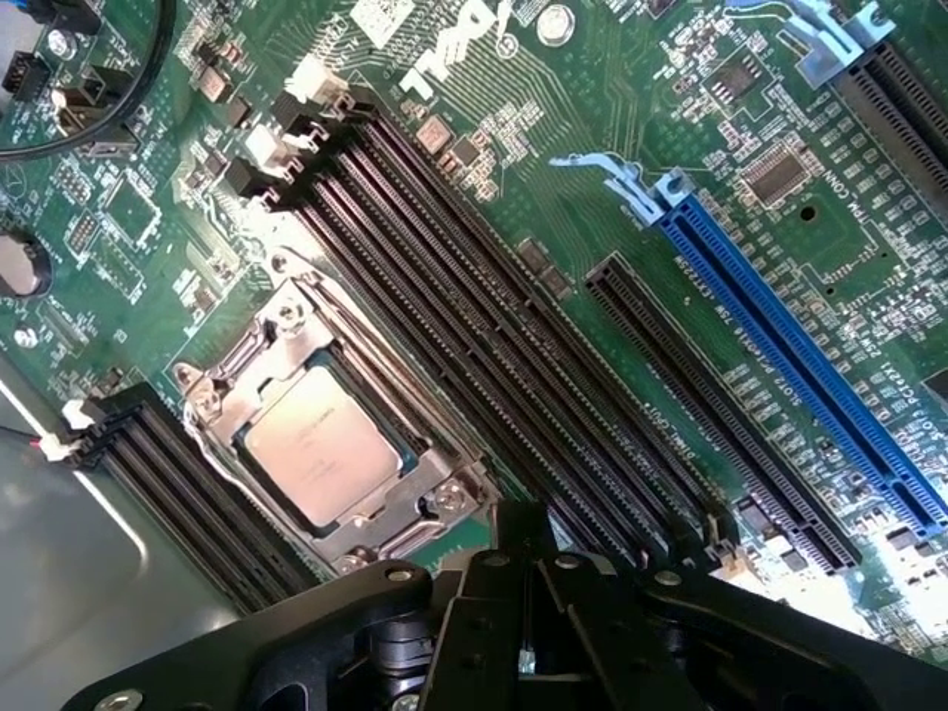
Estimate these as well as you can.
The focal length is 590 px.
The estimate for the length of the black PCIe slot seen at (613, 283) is 9.0 centimetres.
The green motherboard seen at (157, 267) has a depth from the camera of 18.0 centimetres.
